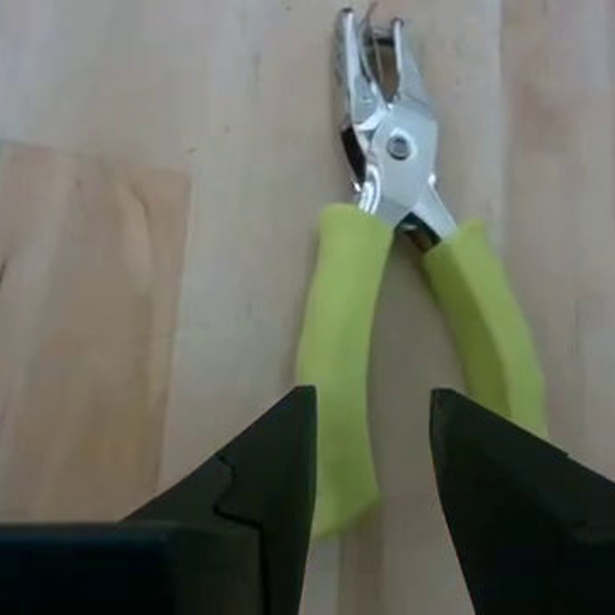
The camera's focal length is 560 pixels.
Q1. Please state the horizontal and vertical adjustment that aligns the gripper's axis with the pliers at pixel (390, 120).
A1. Right: 0.7cm / up: 5.3cm

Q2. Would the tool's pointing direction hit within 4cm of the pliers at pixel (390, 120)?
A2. No

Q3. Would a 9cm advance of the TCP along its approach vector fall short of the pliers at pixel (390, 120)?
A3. No

